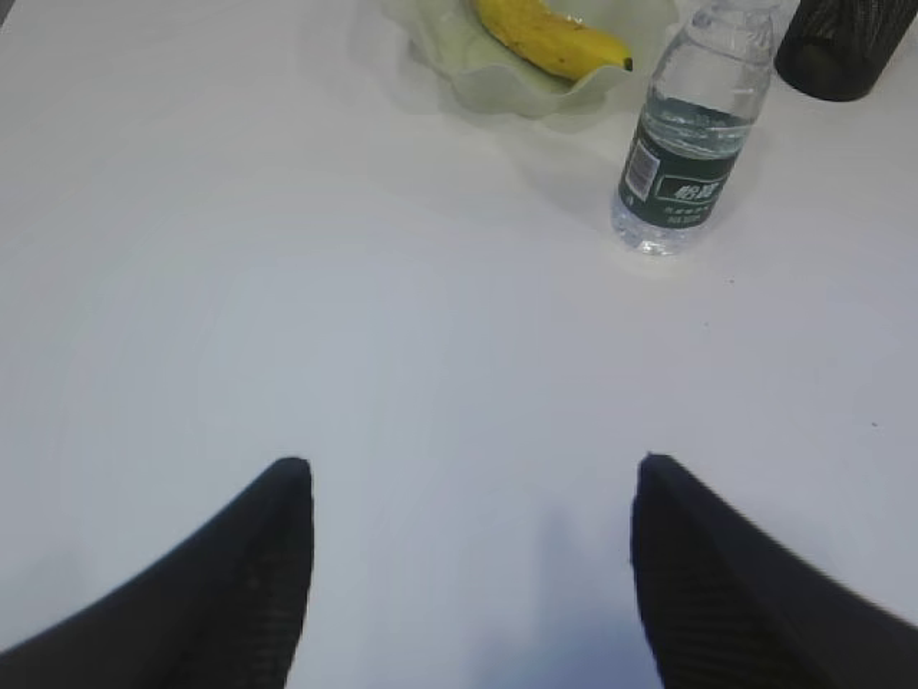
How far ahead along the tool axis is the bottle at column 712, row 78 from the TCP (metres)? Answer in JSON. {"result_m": 0.273}
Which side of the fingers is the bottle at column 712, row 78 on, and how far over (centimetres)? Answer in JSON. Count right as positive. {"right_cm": 12.2}
